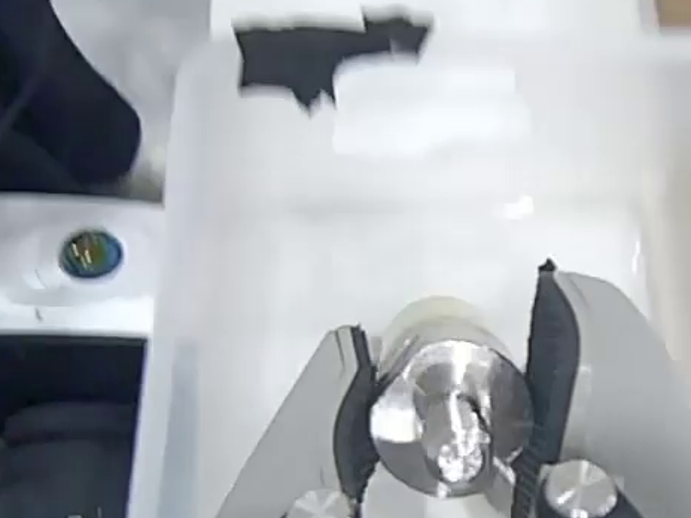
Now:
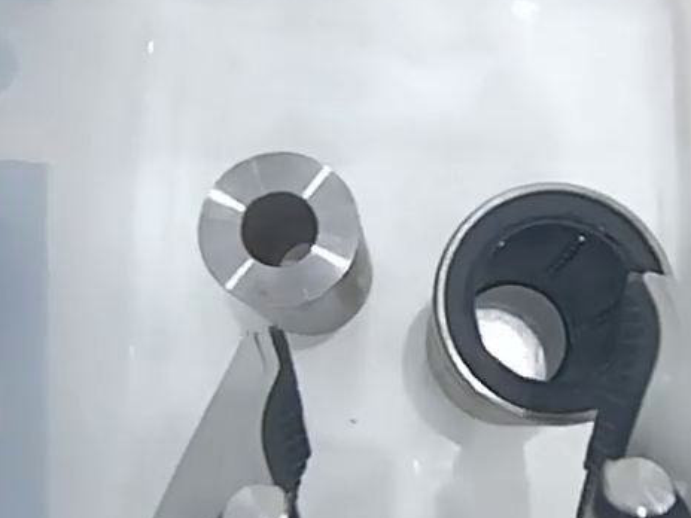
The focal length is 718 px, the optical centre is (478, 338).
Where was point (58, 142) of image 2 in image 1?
[207, 328]
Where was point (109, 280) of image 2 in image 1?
[240, 426]
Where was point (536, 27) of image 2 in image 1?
[544, 237]
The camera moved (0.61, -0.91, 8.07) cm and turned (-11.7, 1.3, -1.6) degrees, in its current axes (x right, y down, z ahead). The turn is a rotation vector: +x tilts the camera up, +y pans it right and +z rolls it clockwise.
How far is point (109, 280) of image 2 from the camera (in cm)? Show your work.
Match in image 1: (240, 426)
Lens distortion: small
With the camera's turn undone = (240, 426) rotated by (11.7, -1.3, 1.6) degrees = (222, 272)
Shift in x = 222 − 109 = 113 px
Pixels from centre = 222 − 478 = -256 px
Depth = (focal length × move right − pixels from centre × move ahead) / shift = (718 × 0.61 − (-256) × 8.07) / 113 = (437.98 − (-2065.92)) / 113 = 2503.9 / 113 = 22.2 cm
